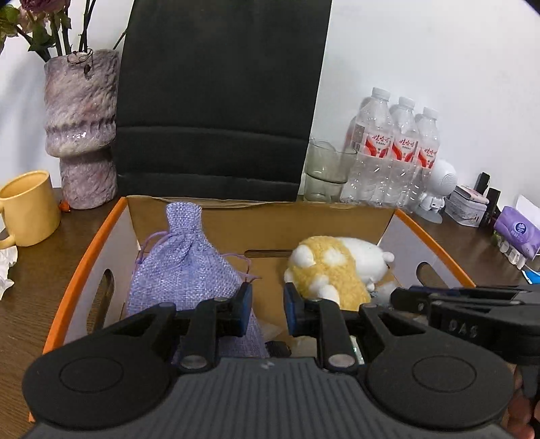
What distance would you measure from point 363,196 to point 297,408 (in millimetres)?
461

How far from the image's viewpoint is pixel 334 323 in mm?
81

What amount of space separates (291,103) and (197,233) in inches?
8.23

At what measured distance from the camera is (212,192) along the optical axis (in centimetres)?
33.2

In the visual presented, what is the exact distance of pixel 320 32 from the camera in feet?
0.773

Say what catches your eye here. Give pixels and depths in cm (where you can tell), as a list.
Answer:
- yellow mug (29, 208)
- yellow-and-white plush toy (332, 267): 21.0 cm
- black paper bag (219, 95): 27.1 cm
- purple vase (83, 128): 25.4 cm
- purple drawstring pouch (184, 267): 14.6 cm
- orange-rimmed cardboard box (91, 250): 15.3 cm

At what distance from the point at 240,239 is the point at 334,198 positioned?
215 millimetres

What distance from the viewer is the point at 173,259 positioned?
147 millimetres

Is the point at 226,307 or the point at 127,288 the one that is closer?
the point at 226,307

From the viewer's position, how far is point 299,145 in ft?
1.022

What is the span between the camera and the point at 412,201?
1.604 ft

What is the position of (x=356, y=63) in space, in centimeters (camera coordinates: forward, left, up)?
(35.9, -15.5, 28.5)

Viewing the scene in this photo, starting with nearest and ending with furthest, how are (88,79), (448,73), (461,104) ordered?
(88,79), (448,73), (461,104)

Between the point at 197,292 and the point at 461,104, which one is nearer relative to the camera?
the point at 197,292

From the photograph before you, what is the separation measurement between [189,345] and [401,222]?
0.298 m

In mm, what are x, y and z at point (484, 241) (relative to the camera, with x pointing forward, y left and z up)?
(438, -515, -37)

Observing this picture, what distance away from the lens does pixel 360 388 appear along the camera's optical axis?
0.157 ft

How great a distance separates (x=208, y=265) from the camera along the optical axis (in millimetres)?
153
